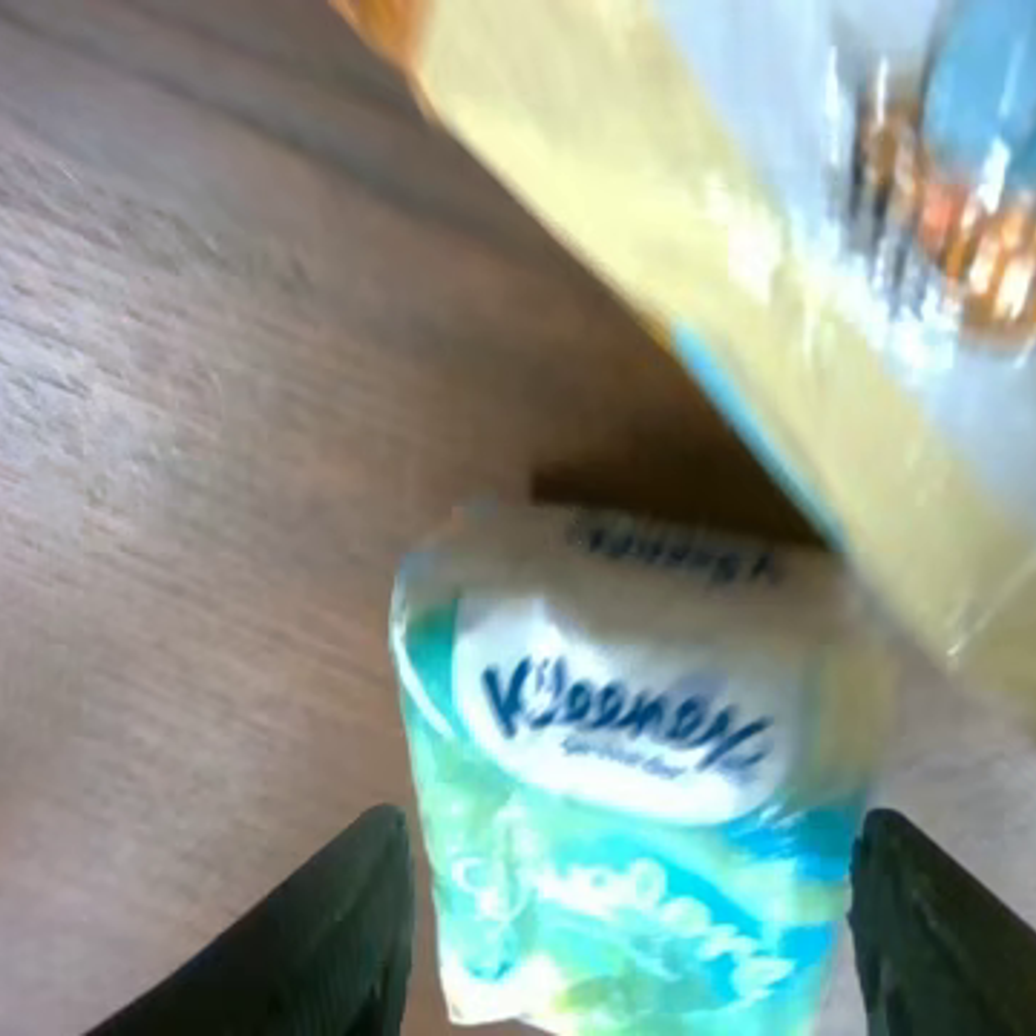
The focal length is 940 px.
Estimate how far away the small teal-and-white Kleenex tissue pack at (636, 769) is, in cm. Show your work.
Physical size ≈ 4.8 cm
Edges: (412, 769), (870, 769)
Size in the image = 870 - 412 = 458 px
Distance = focal length · physical size / size in the image = 940 · 4.8 / 458 = 9.9 cm
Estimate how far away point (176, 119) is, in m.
0.106
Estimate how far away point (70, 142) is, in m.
0.111
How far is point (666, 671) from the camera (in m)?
0.089
